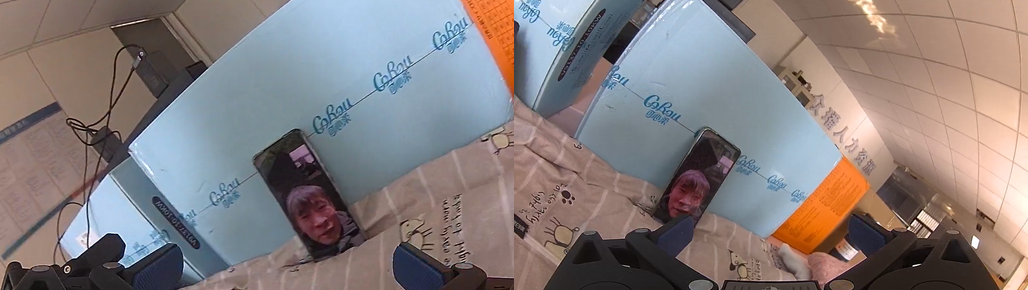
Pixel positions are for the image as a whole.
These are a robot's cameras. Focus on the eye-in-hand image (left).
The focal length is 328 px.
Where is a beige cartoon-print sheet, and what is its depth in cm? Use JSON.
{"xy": [450, 227], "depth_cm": 27.1}
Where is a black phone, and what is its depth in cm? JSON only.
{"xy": [312, 196], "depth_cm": 38.8}
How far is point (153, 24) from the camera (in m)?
3.87
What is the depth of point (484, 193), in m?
0.26
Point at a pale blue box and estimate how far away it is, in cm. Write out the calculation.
Position in the image: (297, 73)
Edge pixels: (262, 22), (366, 196)
Size in the image = √((366 - 262)² + (196 - 22)²) = 203 px
Physical size ≈ 24.7 cm
Distance = focal length × physical size / size in the image = 328 × 24.7 / 203 = 39.9 cm
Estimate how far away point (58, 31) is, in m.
2.40
